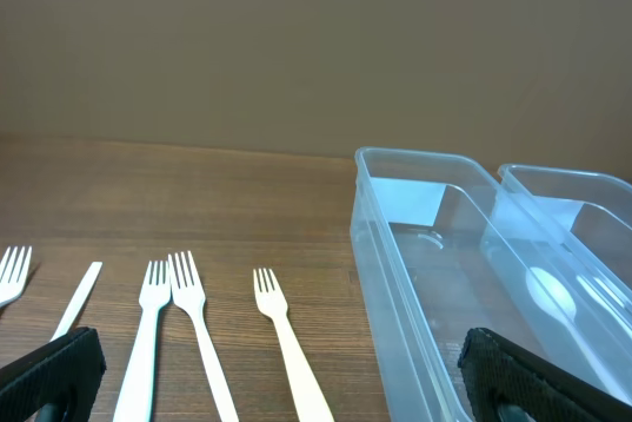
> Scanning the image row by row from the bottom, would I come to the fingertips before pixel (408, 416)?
no
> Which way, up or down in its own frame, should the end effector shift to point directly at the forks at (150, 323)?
down
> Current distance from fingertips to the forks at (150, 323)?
about 24.6cm
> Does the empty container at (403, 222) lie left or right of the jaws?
right
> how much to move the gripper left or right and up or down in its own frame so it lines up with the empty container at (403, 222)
right 13.9cm; down 13.9cm
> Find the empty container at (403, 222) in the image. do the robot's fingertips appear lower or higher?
lower
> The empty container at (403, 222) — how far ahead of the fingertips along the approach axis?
about 33.0cm
